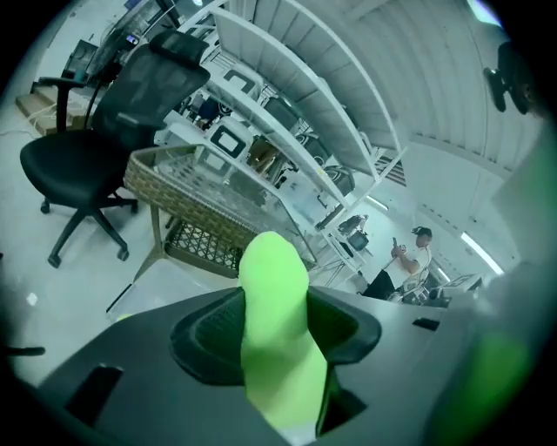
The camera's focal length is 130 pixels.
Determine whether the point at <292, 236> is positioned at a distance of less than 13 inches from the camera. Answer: No.
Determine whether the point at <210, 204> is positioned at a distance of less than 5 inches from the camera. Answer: No.
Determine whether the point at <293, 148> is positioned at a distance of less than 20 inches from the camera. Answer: No.
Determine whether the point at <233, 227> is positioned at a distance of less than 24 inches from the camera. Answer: Yes.
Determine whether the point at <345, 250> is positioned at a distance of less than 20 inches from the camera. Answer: No.
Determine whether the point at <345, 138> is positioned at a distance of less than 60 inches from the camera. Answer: Yes.
